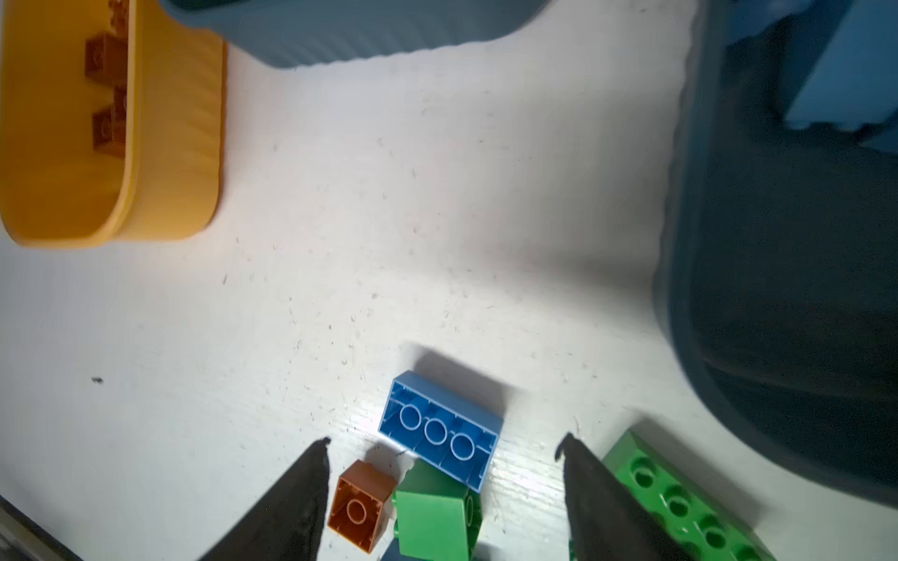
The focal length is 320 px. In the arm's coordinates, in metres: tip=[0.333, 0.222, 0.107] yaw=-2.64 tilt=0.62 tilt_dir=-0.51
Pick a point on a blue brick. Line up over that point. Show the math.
Blue brick: at (450, 431)
Where the gripper would land: (502, 376)
Gap right in the picture ≈ -0.024 m
Gap up in the picture ≈ -0.025 m
Picture right, in the arm's axes = (cos(yaw), sin(yaw)) = (cos(-2.64), sin(-2.64)) = (-0.877, -0.481)
Picture up, in the arm's axes = (-sin(yaw), cos(yaw)) = (0.481, -0.877)
Move = gap right × picture right + gap up × picture up = -0.024 × (-0.877, -0.481) + (-0.025) × (0.481, -0.877) = (0.009, 0.033) m
New position = tip + move = (0.333, 0.222) + (0.009, 0.033) = (0.342, 0.255) m
Distance to move = √(0.009² + 0.033²) = 0.034 m
Already lined up (within 0.02 m)? 0.034 ≥ 0.02, so no
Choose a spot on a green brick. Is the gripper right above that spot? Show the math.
Green brick: at (438, 507)
Where the gripper would land: (502, 376)
Gap right in the picture ≈ -0.028 m
Gap up in the picture ≈ -0.058 m
Picture right, in the arm's axes = (cos(yaw), sin(yaw)) = (cos(-2.64), sin(-2.64)) = (-0.877, -0.481)
Picture up, in the arm's axes = (-sin(yaw), cos(yaw)) = (0.481, -0.877)
Move = gap right × picture right + gap up × picture up = -0.028 × (-0.877, -0.481) + (-0.058) × (0.481, -0.877) = (-0.003, 0.064) m
New position = tip + move = (0.333, 0.222) + (-0.003, 0.064) = (0.330, 0.286) m
Distance to move = √((-0.003)² + 0.064²) = 0.064 m
Lined up (within 0.02 m)? 0.064 ≥ 0.02, so no
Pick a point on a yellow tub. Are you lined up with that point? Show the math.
Yellow tub: at (79, 197)
Where the gripper would land: (502, 376)
Gap right in the picture ≈ -0.360 m
Gap up in the picture ≈ 0.125 m
Picture right, in the arm's axes = (cos(yaw), sin(yaw)) = (cos(-2.64), sin(-2.64)) = (-0.877, -0.481)
Picture up, in the arm's axes = (-sin(yaw), cos(yaw)) = (0.481, -0.877)
Move = gap right × picture right + gap up × picture up = -0.360 × (-0.877, -0.481) + 0.125 × (0.481, -0.877) = (0.376, 0.064) m
New position = tip + move = (0.333, 0.222) + (0.376, 0.064) = (0.709, 0.286) m
Distance to move = √(0.376² + 0.064²) = 0.381 m
Lined up (within 0.02 m)? 0.381 ≥ 0.02, so no
